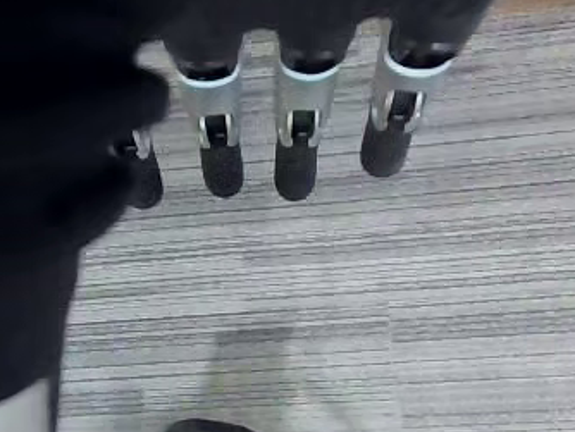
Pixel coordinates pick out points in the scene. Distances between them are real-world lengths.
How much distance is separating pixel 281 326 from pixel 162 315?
131 millimetres

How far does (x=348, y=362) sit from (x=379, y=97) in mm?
415

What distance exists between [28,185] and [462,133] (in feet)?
1.99

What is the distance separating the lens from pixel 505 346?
1.735ft

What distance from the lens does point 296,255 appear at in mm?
584

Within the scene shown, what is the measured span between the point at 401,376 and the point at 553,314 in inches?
5.93

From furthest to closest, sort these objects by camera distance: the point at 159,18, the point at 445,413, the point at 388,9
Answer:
1. the point at 445,413
2. the point at 388,9
3. the point at 159,18

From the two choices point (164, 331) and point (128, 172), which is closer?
point (128, 172)

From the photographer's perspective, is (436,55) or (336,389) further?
(336,389)

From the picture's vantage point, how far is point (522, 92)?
0.63m

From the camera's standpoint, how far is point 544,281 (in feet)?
1.80

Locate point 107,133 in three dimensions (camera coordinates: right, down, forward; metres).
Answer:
(-0.021, -0.010, 0.064)

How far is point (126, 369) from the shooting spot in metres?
0.56

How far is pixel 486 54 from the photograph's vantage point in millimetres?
646

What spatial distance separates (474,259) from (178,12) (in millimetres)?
530

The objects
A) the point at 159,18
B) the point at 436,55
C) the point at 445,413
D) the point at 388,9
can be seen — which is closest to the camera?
the point at 159,18

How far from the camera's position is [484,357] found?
0.53 metres

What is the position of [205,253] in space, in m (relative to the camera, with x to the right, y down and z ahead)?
(-0.091, 0.042, 0.592)

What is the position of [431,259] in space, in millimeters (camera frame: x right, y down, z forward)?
(142, 45, 563)

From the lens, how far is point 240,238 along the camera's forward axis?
1.955 feet

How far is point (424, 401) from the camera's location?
52.2 centimetres

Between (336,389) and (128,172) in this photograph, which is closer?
(128,172)
